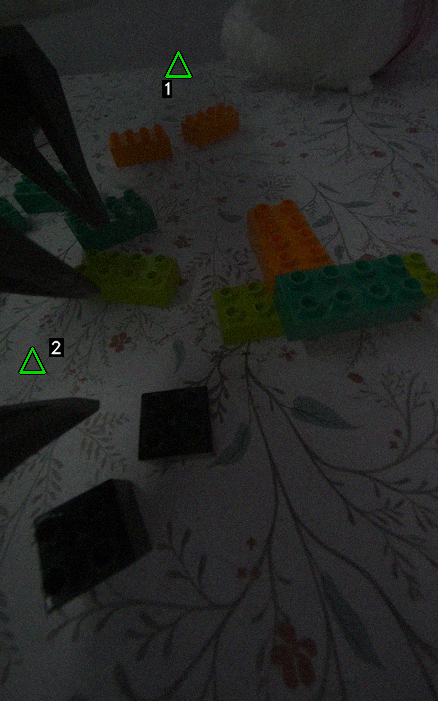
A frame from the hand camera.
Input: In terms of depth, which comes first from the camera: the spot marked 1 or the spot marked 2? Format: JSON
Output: {"result": "spot marked 2"}
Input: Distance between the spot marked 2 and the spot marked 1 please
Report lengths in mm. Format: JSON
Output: {"result_mm": 729}
